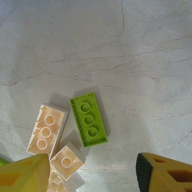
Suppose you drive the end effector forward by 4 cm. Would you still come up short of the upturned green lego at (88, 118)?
Yes
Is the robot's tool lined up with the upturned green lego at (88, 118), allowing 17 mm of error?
No
